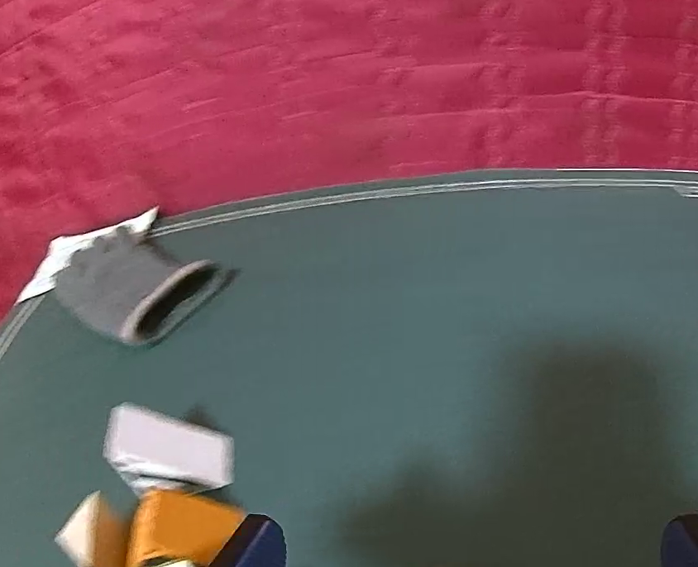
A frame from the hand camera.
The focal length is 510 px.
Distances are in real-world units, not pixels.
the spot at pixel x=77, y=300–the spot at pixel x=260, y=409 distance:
22.9 cm
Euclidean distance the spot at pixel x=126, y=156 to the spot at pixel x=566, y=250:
44.2 cm
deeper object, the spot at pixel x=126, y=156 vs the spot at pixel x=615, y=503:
the spot at pixel x=126, y=156
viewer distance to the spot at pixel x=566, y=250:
33.5 cm
